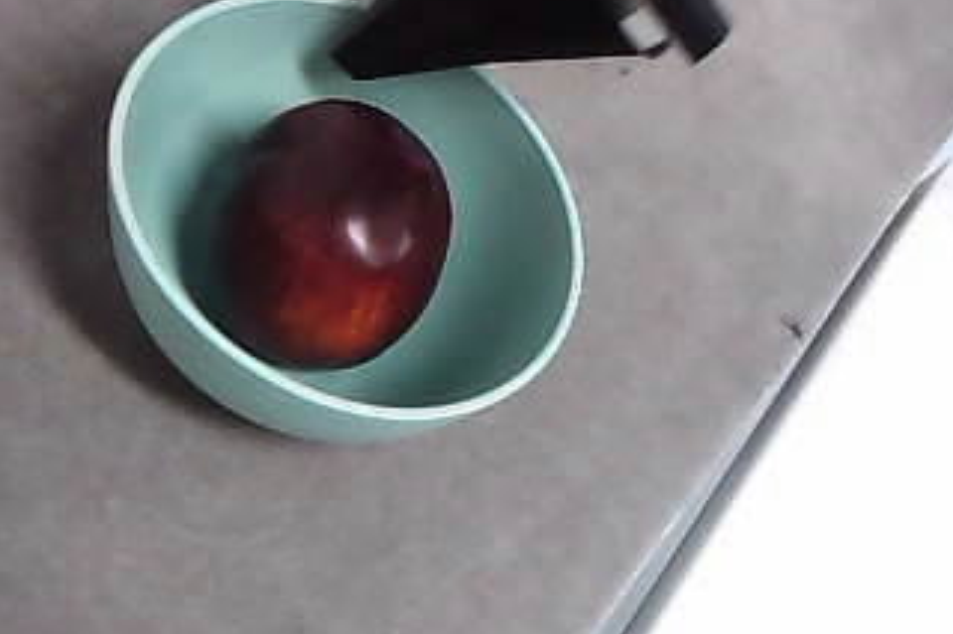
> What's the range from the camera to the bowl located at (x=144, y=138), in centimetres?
Along the camera's viewing axis, the bowl located at (x=144, y=138) is 33.4 cm out.
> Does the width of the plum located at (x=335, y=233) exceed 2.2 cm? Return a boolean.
true
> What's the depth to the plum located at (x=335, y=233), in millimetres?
From where the picture was taken, the plum located at (x=335, y=233) is about 315 mm away.
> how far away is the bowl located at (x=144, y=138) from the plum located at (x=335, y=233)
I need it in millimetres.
The plum located at (x=335, y=233) and the bowl located at (x=144, y=138) are 58 mm apart.
